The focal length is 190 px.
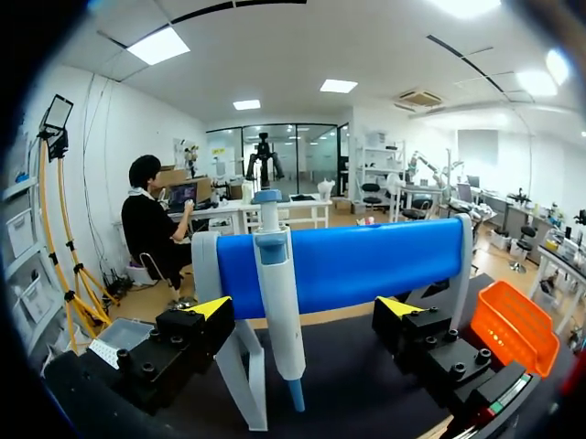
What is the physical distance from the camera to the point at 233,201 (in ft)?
5.833

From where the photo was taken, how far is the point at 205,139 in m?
4.799

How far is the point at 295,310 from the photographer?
0.120 m

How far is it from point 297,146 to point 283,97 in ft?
6.194

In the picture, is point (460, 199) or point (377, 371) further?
point (460, 199)

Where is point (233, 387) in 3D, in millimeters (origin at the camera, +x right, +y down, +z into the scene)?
(-72, 164, 141)

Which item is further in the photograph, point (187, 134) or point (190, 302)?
point (187, 134)

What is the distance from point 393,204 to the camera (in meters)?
3.162

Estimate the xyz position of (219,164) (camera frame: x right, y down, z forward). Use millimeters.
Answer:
(-2146, -1684, 4512)

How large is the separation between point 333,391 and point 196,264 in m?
0.284

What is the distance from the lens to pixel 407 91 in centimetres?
253.5

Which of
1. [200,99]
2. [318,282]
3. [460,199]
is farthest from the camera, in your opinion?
[200,99]

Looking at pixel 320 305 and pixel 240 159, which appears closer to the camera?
pixel 320 305

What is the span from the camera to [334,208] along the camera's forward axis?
4442mm

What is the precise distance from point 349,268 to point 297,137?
19.136 feet

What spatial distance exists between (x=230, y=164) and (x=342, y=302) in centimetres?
588.2

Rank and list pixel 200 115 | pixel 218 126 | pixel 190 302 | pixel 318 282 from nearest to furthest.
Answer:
pixel 318 282
pixel 190 302
pixel 200 115
pixel 218 126

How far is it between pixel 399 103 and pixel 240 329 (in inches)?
189.55

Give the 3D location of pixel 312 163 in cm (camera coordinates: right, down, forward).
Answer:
(31.1, -197.8, 560.3)

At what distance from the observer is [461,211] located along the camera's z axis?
4.438ft

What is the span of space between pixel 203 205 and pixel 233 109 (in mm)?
3748

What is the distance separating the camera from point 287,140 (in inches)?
209.11

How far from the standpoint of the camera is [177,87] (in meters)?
2.059
